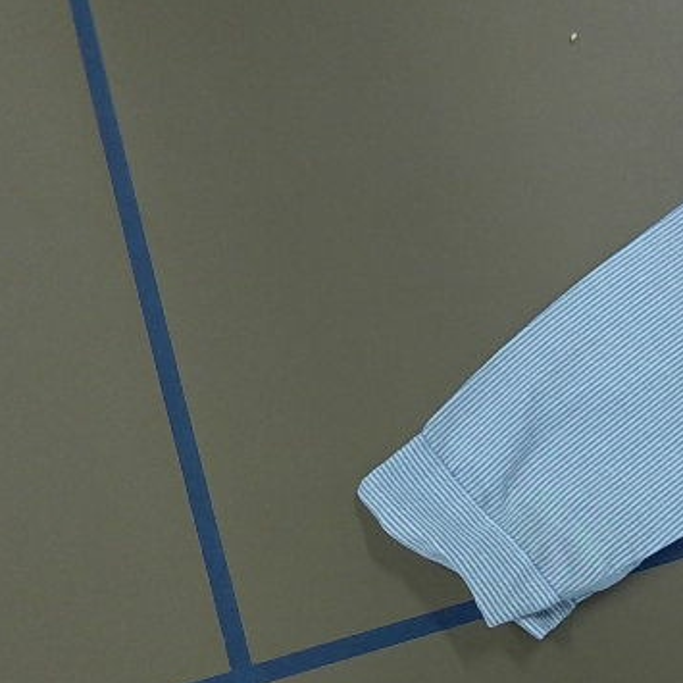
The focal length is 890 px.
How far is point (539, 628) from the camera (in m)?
0.43
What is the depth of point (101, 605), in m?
0.43
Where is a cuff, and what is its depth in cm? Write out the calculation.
Position in the image: (412, 495)
Edge pixels: (385, 462), (522, 616)
Apparent size = sqrt((522 - 385)**2 + (616 - 462)**2) = 206 px
Actual size ~ 10.0 cm
Distance = focal length * actual size / apparent size = 890 * 10.0 / 206 = 43.2 cm
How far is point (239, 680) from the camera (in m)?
0.43
